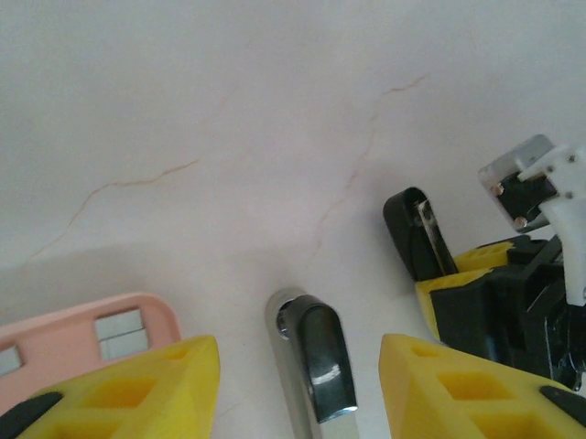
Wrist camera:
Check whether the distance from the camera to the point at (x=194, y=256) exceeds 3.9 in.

Yes.

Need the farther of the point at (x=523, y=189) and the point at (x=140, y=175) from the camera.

The point at (x=140, y=175).

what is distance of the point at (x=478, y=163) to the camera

13.0 in.

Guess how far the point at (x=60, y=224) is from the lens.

8.9 in.

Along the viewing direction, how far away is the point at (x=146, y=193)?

9.6 in.

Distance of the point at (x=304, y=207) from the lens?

10.8 in.

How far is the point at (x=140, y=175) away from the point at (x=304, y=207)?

4.7 in.

